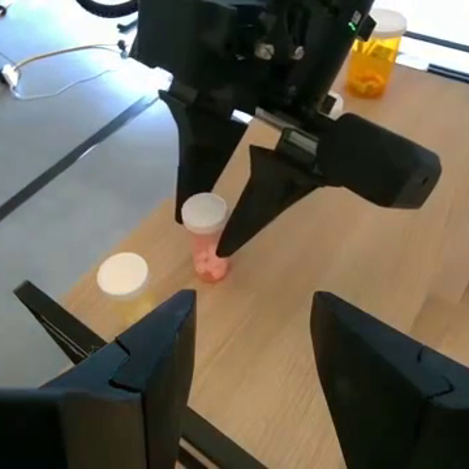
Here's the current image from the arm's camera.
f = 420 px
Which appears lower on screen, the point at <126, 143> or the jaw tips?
the jaw tips
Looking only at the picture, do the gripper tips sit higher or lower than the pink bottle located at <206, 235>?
lower
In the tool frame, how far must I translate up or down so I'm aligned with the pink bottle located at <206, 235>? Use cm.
down by 2.8 centimeters
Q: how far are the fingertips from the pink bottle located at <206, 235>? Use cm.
14.4 centimeters
